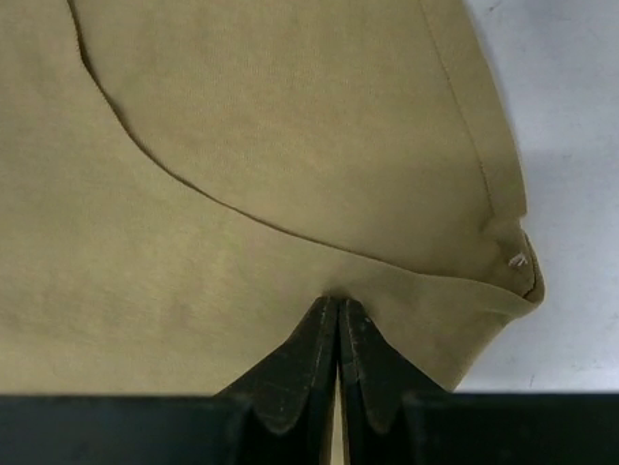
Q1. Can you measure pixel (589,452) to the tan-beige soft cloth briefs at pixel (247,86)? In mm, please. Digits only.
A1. 115

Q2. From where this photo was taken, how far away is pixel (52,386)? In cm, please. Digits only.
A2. 17.3

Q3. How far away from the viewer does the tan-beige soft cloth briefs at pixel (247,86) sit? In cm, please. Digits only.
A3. 13.0

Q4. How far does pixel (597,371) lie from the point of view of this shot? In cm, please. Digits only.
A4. 14.5

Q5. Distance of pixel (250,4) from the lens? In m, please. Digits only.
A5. 0.124

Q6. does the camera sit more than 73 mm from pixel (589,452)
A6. Nope

